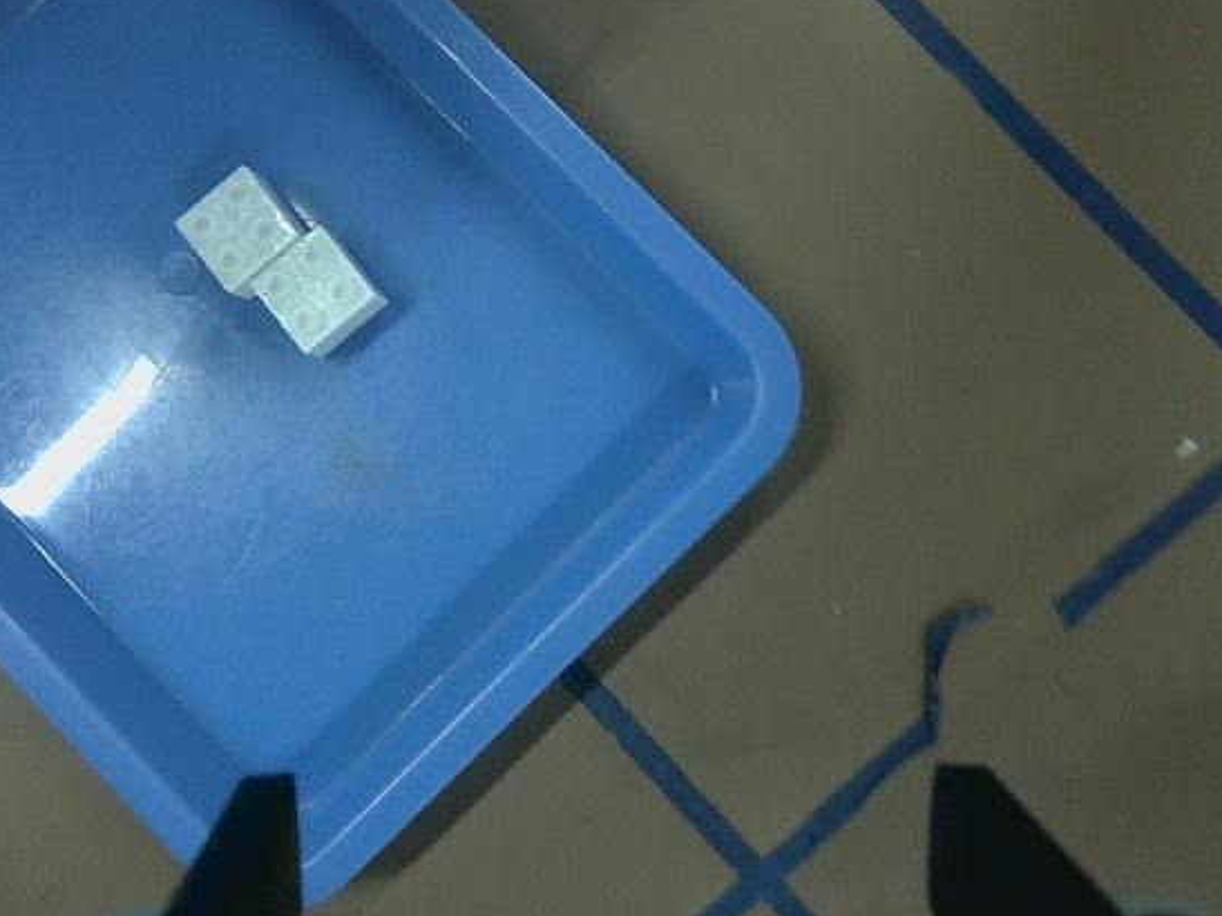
Would you mind estimating how wide the white block at pixel [320, 296] is, in inches? Number only. 1.3
Give the depth of the white block at pixel [320, 296] relative to the camera. (Unit: inches) Number only. 13.8
